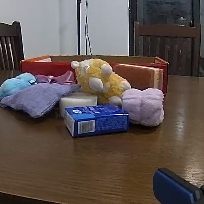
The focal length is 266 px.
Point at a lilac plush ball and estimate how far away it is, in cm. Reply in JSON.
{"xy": [144, 105], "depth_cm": 33.6}
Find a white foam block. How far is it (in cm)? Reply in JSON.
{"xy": [78, 101], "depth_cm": 39.4}
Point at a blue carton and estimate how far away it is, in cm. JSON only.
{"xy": [96, 121], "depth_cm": 32.9}
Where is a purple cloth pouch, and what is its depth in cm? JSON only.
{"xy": [37, 98], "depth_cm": 41.0}
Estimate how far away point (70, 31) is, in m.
2.211
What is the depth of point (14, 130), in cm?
35.5
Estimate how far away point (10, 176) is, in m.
0.238
